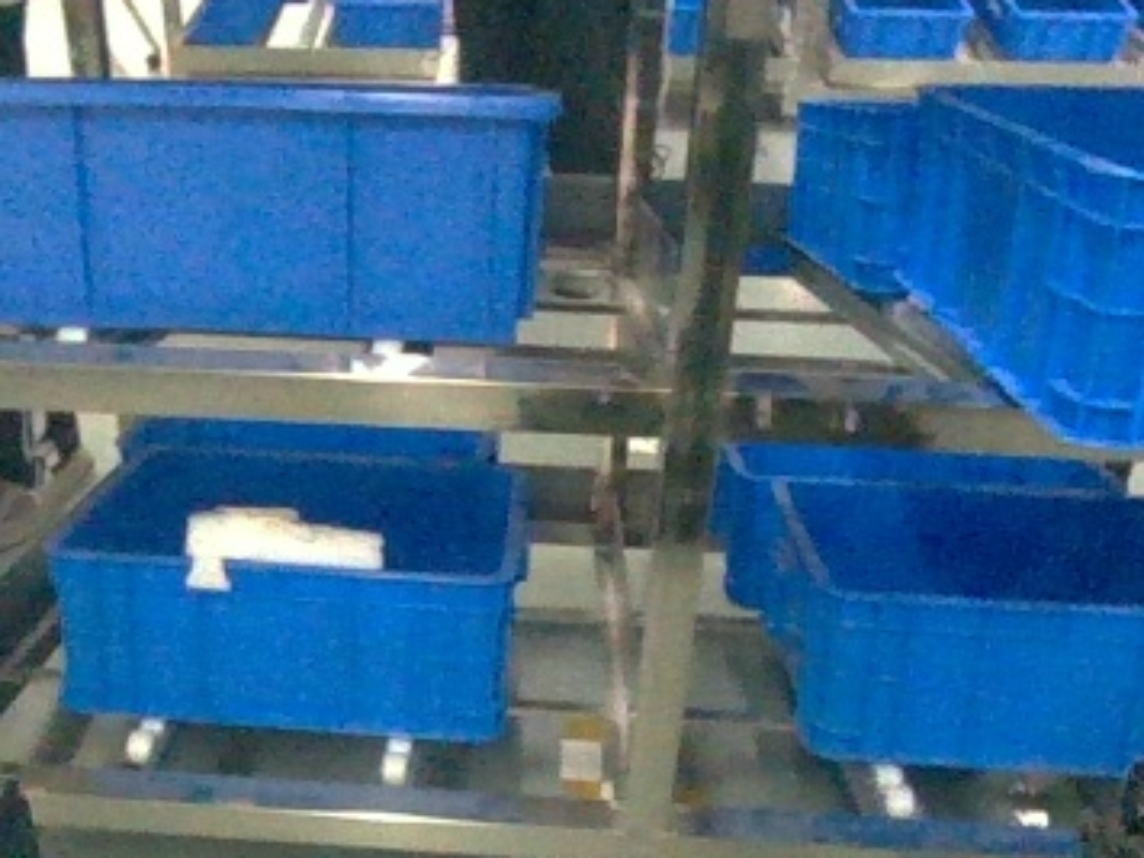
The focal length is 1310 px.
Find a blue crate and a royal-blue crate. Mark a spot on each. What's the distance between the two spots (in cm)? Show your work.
Blue crate: pixel (387, 653), depth ~ 116.1 cm
Royal-blue crate: pixel (258, 210), depth ~ 90.5 cm
Difference in the image plane ~ 34.6 cm
Depth difference = 116.1 - 90.5 = 25.6 cm
Straight-line distance = sqrt(difference in the image plane**2 + depth difference**2) = sqrt(34.6**2 + 25.6**2) = 43.0 cm
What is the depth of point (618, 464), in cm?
167.4
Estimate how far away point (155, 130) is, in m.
0.886
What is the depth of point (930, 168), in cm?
104.6
